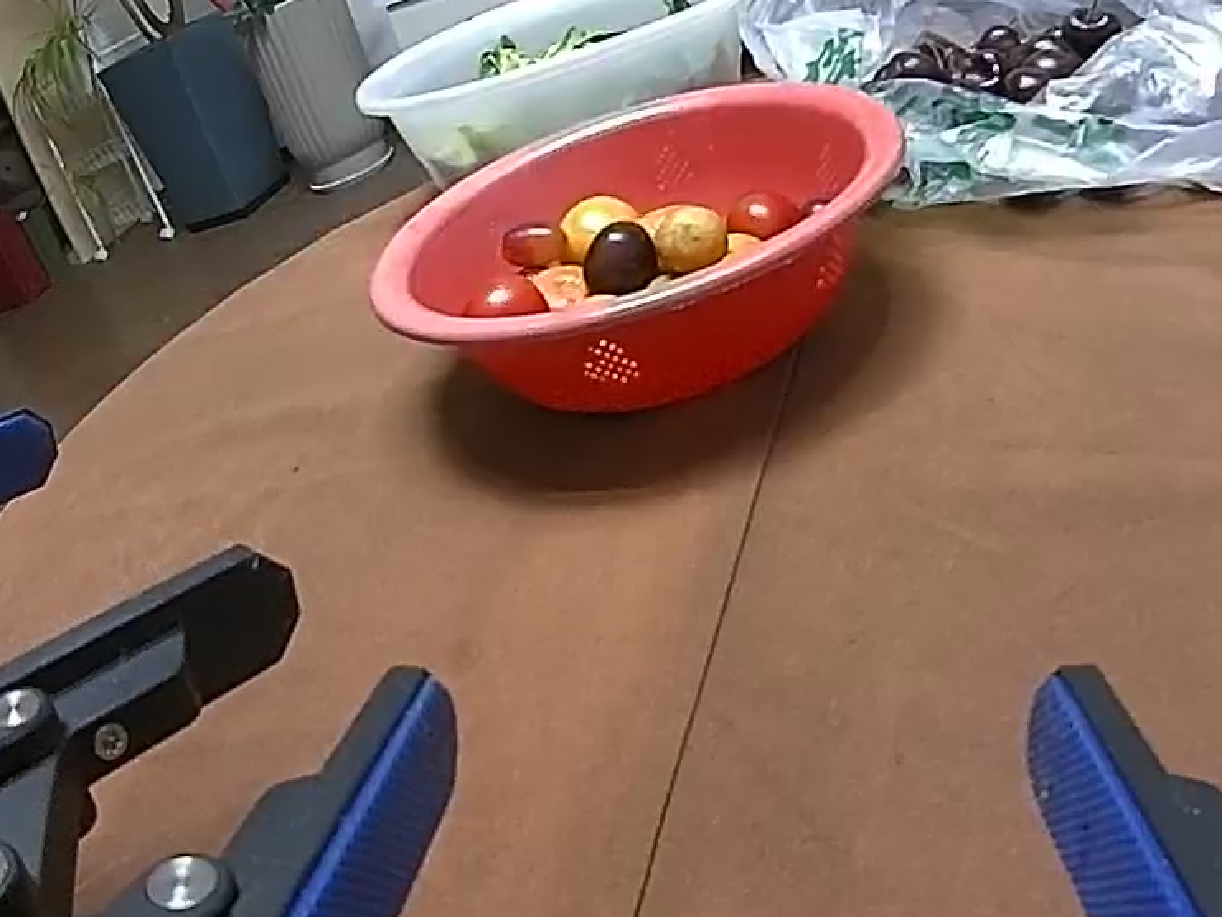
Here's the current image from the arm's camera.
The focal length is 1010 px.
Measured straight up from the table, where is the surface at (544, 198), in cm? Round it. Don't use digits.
four centimetres
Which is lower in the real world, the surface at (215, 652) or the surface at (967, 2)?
the surface at (967, 2)
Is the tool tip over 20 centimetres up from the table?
no
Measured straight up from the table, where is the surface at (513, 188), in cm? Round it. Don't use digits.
five centimetres
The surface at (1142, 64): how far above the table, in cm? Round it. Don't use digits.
six centimetres
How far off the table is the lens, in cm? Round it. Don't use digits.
eighteen centimetres
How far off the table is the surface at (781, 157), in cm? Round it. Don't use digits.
four centimetres
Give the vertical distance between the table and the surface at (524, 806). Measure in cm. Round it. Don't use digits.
zero centimetres
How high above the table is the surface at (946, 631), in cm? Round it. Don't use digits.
zero centimetres
